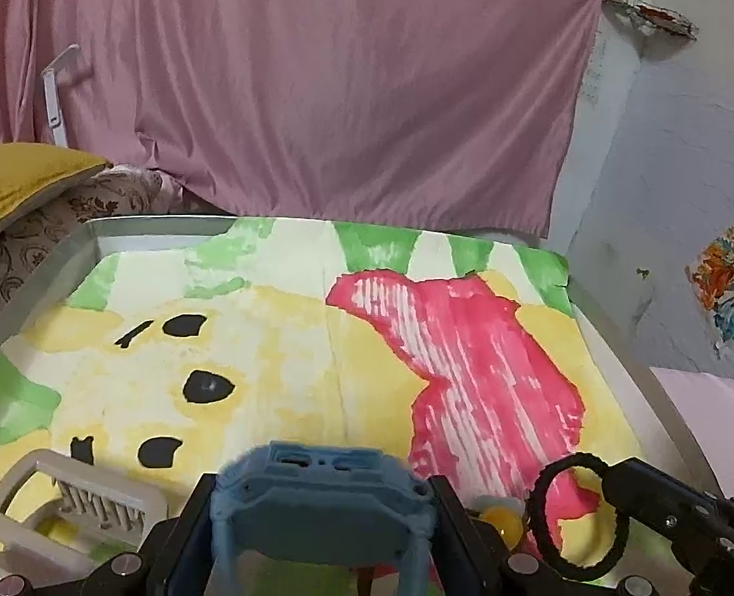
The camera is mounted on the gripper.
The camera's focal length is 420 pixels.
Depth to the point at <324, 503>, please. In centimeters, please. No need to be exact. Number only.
9
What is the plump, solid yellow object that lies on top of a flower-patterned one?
It is a yellow pillow.
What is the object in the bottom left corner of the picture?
A beige claw hair clip
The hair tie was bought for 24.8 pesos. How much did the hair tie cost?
The hair tie cost 24.8 pesos.
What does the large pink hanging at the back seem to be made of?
Fabric
